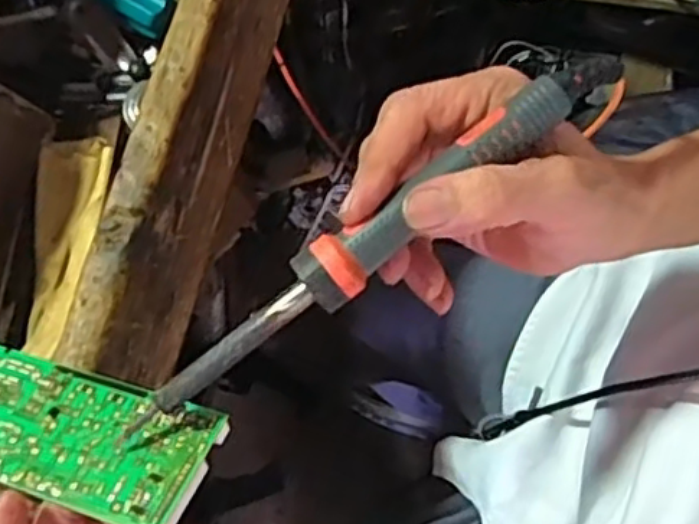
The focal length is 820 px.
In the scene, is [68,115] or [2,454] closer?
[2,454]

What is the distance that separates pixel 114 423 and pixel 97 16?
29.7 cm

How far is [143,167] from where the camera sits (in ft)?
1.27

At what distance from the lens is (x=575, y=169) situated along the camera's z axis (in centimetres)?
31.4

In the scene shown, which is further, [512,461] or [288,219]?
[288,219]

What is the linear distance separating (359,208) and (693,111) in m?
0.43

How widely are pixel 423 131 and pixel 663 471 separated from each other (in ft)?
0.71

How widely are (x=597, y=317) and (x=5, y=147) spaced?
0.38m

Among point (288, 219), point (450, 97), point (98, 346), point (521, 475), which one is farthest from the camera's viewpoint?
point (288, 219)

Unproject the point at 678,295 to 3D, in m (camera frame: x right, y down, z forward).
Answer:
(0.189, 0.019, 0.471)

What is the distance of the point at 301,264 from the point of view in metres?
0.31

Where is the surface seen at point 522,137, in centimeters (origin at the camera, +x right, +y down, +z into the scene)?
(6.5, -4.7, 30.8)

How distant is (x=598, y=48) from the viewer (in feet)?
3.19

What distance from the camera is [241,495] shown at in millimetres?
1062

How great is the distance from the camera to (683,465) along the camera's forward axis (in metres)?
0.40

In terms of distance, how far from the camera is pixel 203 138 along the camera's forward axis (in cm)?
43.4

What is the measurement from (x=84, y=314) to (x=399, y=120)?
0.556 ft

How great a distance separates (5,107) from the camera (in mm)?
470

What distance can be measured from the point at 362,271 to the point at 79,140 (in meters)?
0.26

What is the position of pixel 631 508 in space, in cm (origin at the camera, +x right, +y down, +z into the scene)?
(13.7, 12.0, 40.0)

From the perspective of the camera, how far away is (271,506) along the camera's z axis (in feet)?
3.50

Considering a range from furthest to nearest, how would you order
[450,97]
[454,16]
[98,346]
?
[454,16]
[98,346]
[450,97]

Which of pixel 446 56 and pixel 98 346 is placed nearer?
pixel 98 346
